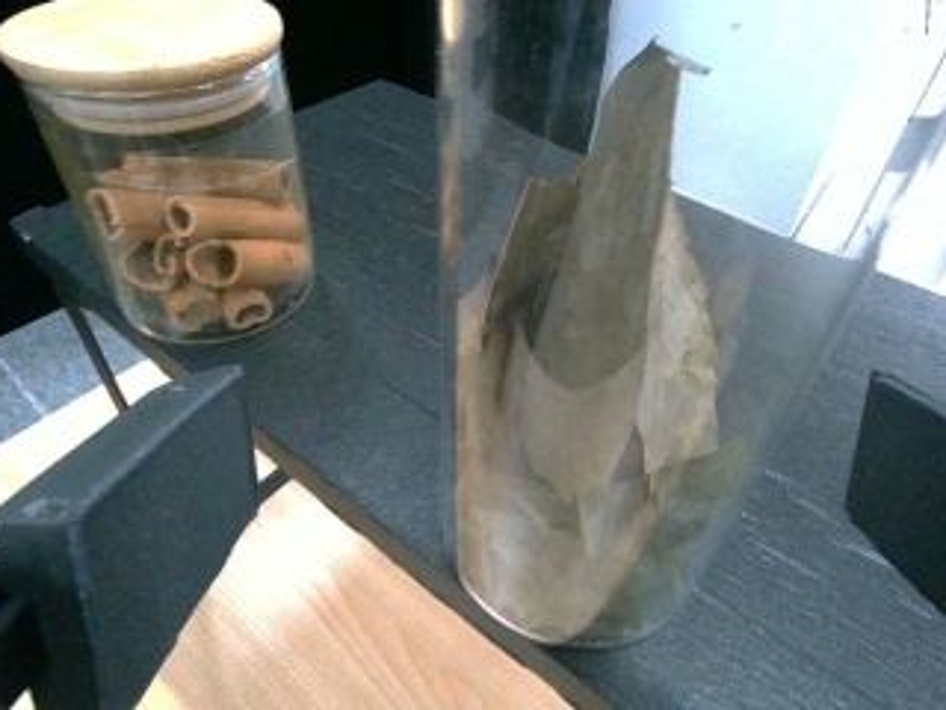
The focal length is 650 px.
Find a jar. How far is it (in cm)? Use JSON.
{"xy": [152, 75], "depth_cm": 14.5}
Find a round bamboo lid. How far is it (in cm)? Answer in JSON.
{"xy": [87, 45], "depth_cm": 14.9}
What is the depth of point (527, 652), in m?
0.143
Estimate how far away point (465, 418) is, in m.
0.116
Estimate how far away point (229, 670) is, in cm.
33.4
